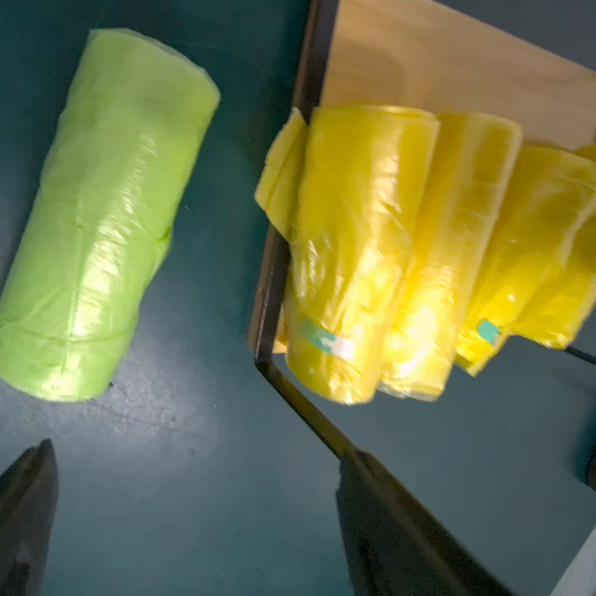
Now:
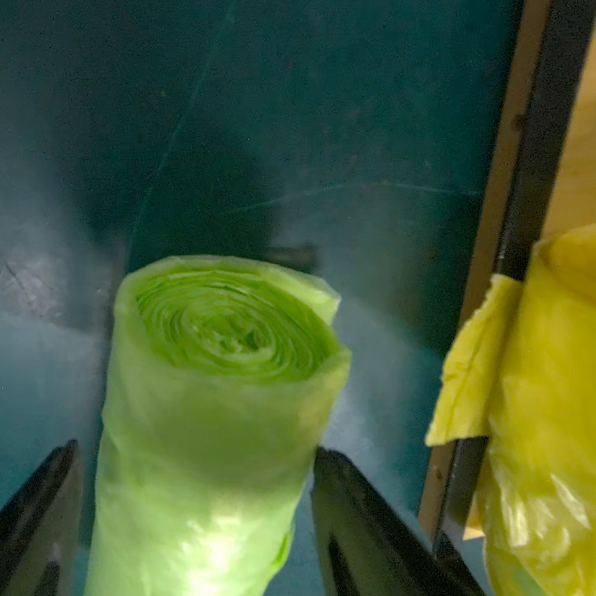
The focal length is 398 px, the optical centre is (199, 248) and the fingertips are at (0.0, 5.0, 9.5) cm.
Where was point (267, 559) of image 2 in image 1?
[160, 228]
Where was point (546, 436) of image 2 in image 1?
[315, 203]
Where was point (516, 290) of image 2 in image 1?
[306, 130]
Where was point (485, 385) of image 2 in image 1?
[290, 198]
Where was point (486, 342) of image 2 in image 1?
[291, 163]
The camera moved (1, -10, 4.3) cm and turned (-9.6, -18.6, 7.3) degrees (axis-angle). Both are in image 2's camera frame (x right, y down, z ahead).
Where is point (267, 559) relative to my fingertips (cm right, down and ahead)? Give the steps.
Same point in image 1: (160, 228)
Lens distortion: small
Corrected for the turn = (160, 228) rotated by (9.6, 18.6, -7.3) degrees = (285, 155)
Parallax in y = 155 − 559 = -404 px
Pixels from centre = 155 − 248 = -93 px
Depth = (focal length × move down − pixels from centre × move ahead) / parallax = (398 × (-10) − (-93) × 4.3) / (-404) = (-3980 − (-399.9)) / (-404) = -3580.1 / (-404) = 8.9 cm
Right of the camera ≈ 1.5 cm
Down from the camera ≈ 6.5 cm
From the fingertips = (right, down, depth) − fingertips = (1.5, 6.5, 8.9) − (0.0, 5.0, 9.5) = (1.5, 1.5, -0.6) cm
Between the fingers? maybe
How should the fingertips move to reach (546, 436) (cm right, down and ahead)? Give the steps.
Same point in image 1: (315, 203)
Lens distortion: small
Corrected for the turn = (315, 203) rotated by (9.6, 18.6, -7.3) degrees = (471, 92)
Parallax in y = 92 − 436 = -344 px
Pixels from centre = 92 − 248 = -156 px
Depth = (focal length × move down − pixels from centre × move ahead) / parallax = (398 × (-10) − (-156) × 4.3) / (-344) = (-3980 − (-670.8)) / (-344) = -3309.2 / (-344) = 9.6 cm
Right of the camera ≈ 8.4 cm
Down from the camera ≈ 4.3 cm
From the fingertips = (right, down, depth) − fingertips = (8.4, 4.3, 9.6) − (0.0, 5.0, 9.5) = (8.4, -0.7, 0.1) cm
Between the fingers? no
